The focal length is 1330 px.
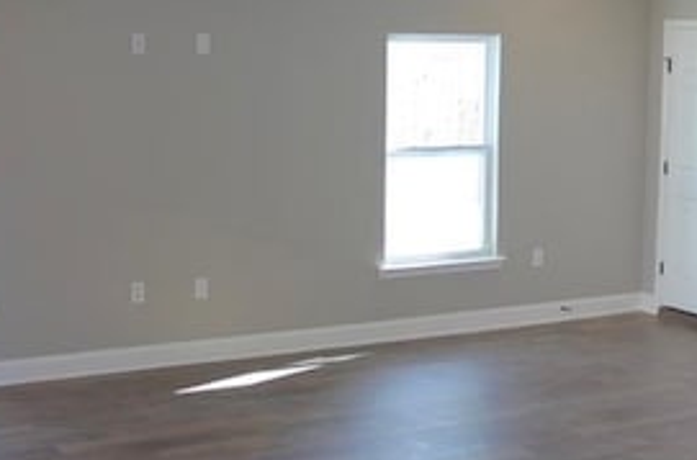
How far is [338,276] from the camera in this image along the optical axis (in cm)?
873

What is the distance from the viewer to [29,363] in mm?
7949

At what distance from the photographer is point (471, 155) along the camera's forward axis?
9167mm

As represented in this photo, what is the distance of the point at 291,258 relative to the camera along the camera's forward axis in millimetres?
8581

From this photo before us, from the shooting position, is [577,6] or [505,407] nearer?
[505,407]

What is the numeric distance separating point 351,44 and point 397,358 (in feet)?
6.63

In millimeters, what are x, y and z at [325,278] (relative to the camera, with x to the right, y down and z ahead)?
(-142, 313, 8698)

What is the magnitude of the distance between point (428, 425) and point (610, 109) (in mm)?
3410

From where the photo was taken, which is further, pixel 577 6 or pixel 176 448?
pixel 577 6

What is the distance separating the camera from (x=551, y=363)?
329 inches

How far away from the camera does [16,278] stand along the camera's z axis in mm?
7849

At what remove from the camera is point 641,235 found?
9736mm

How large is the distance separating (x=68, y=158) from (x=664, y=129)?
423 cm

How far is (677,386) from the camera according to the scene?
7773 millimetres

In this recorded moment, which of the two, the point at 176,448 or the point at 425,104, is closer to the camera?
the point at 176,448

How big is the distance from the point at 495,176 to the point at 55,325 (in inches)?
121

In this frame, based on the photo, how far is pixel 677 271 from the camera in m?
9.51

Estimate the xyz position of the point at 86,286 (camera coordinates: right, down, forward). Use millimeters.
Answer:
(-1519, 325, 8032)

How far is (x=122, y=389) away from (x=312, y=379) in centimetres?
108

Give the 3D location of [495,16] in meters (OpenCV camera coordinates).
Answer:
(0.99, -1.45, 8.95)

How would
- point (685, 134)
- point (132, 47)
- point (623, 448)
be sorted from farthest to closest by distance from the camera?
point (685, 134) > point (132, 47) > point (623, 448)

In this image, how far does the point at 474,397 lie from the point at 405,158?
1996mm

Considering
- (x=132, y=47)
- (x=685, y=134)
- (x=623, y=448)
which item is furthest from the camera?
(x=685, y=134)
